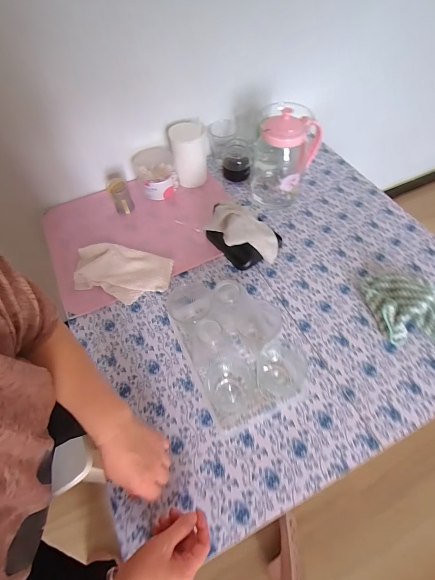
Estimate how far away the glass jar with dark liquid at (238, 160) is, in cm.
74.4
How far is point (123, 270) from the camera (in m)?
0.60
